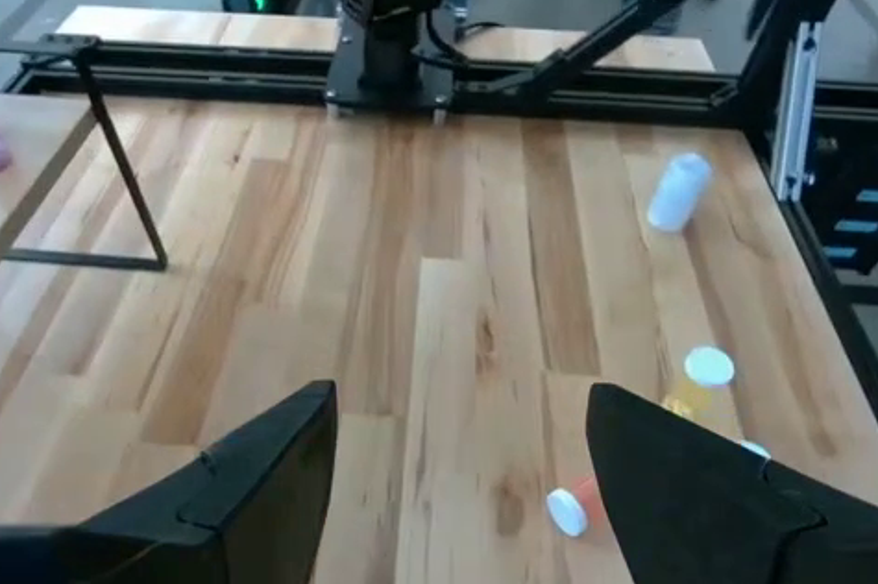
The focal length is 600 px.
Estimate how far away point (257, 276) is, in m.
0.468
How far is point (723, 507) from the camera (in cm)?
6.8
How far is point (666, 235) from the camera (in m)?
0.506
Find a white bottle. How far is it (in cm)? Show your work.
Location: (684, 180)
Endpoints: (660, 230), (697, 153)
Span in the image = sqrt((697 - 660)^2 + (230 - 153)^2) = 85 px
Physical span: about 6.8 cm
Depth = focal length * physical span / span in the image = 600 * 6.8 / 85 = 48.0 cm
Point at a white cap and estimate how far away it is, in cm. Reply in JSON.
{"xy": [566, 509], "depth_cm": 34.1}
